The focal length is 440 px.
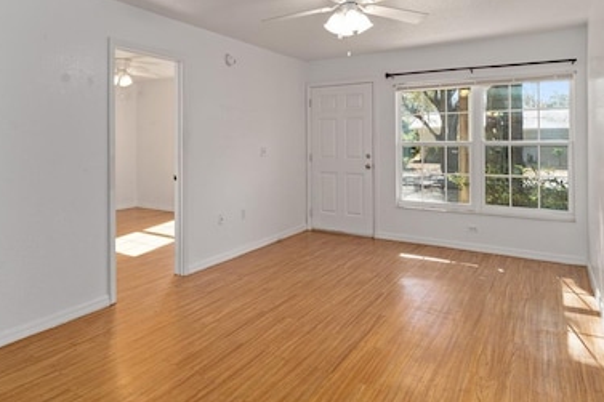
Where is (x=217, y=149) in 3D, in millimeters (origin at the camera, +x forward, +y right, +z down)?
(4701, -945, -576)

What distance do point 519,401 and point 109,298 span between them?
2.89 meters

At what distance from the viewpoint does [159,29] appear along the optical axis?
3.78 metres

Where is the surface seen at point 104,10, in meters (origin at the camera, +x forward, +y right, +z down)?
(3.25, -1.59, -1.54)

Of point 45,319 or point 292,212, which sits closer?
point 45,319

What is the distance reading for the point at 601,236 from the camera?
3.71 m

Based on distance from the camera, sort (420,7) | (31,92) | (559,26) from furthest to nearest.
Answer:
(559,26), (420,7), (31,92)

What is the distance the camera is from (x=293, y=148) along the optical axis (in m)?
6.19

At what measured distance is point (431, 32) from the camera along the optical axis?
15.5 ft

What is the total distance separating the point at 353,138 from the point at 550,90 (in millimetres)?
2332

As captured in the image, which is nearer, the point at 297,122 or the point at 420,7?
the point at 420,7

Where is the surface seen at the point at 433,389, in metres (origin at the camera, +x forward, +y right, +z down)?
(2.59, 0.69, 1.00)

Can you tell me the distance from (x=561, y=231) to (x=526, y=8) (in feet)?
8.05

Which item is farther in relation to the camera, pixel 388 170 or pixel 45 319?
pixel 388 170

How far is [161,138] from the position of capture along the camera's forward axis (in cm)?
810

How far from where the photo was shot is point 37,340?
116 inches

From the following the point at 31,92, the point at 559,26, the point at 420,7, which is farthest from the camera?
the point at 559,26

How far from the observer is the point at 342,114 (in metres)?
6.19

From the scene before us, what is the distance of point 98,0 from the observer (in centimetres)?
319

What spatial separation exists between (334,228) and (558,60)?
11.1 feet

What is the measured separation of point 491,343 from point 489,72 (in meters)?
3.30

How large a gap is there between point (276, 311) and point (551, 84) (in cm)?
394

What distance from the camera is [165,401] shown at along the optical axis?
7.69ft
